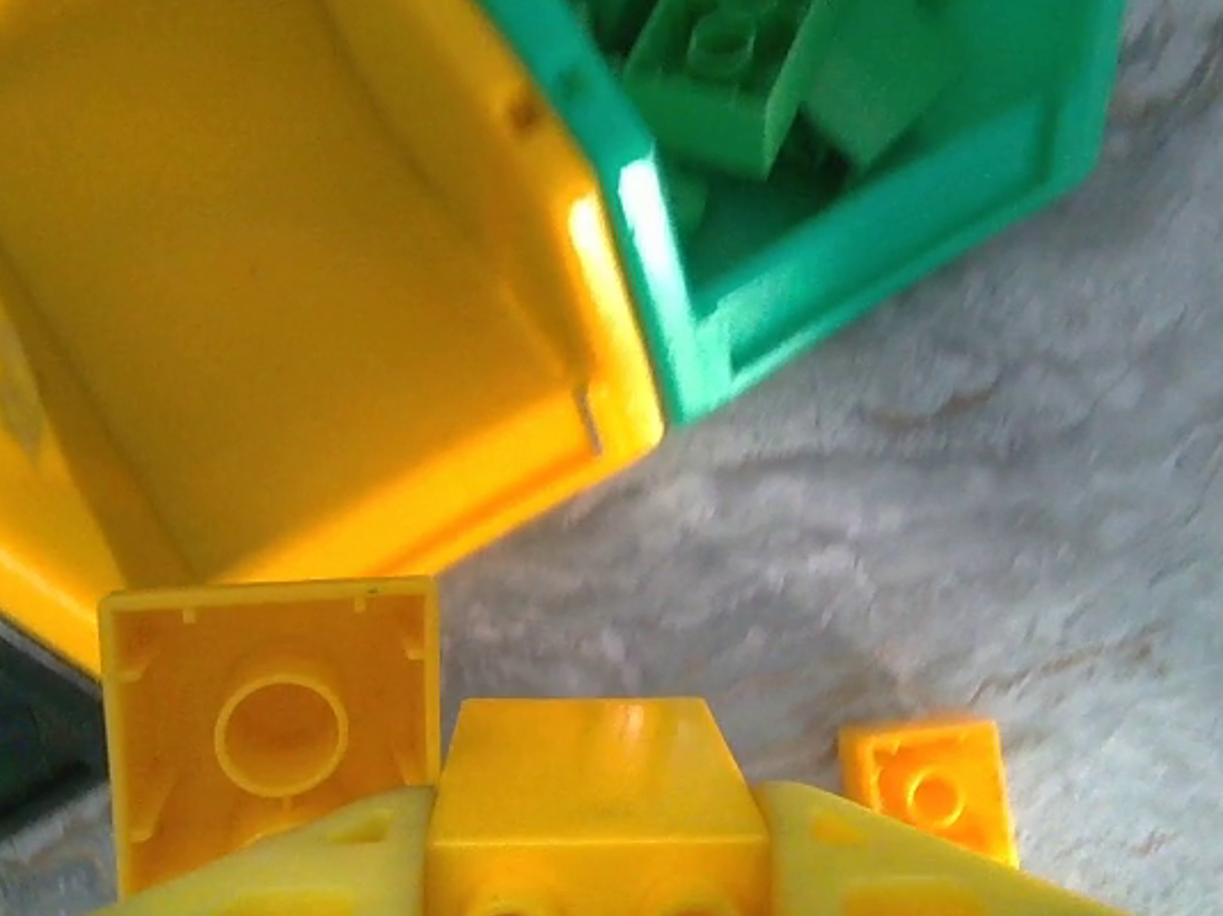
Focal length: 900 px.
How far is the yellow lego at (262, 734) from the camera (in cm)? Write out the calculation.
True span ≈ 3.2 cm
Edge pixels: (112, 745), (438, 722)
Span in the image = sqrt((438 - 112)^2 + (745 - 722)^2) = 327 px
Distance = focal length * true span / span in the image = 900 * 3.2 / 327 = 8.8 cm
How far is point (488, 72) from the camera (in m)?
0.151
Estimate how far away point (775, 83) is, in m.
0.173
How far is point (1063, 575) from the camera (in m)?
0.234
